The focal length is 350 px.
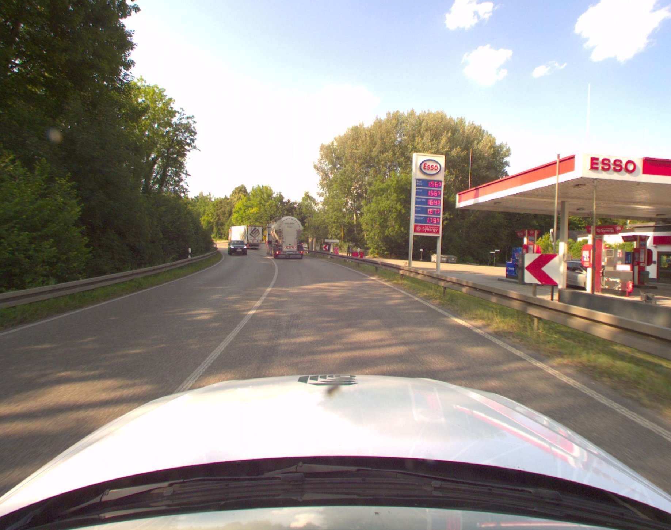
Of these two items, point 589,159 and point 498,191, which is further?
point 498,191

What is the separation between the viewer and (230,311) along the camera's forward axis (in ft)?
25.9

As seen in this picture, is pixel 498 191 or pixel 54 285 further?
pixel 498 191

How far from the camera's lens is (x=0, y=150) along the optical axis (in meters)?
11.8

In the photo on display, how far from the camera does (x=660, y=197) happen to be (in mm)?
17639

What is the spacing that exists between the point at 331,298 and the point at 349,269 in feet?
34.6

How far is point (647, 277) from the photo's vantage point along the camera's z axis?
2674cm

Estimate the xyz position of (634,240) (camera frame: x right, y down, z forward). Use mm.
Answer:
(18563, -1538, 22752)

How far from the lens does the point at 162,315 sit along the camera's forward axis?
7.66 meters

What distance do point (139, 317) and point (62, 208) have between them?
18.3ft

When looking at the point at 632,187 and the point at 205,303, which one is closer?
the point at 205,303

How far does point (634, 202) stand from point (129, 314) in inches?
935

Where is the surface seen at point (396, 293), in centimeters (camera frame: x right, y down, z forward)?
(180, 82, 1082)

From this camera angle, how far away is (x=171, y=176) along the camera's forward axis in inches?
1765

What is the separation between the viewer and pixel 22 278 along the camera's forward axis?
8.87 m

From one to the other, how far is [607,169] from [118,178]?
18.9 m

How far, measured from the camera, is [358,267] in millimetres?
20638

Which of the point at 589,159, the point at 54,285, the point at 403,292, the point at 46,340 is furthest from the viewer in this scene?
the point at 589,159

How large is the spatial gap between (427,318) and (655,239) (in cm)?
2832

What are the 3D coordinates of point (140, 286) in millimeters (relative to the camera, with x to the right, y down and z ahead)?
(-6779, 730, 12113)

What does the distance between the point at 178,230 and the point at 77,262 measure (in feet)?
37.0

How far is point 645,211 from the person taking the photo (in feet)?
73.6

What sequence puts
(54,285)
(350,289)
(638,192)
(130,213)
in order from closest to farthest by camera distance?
(54,285)
(350,289)
(130,213)
(638,192)
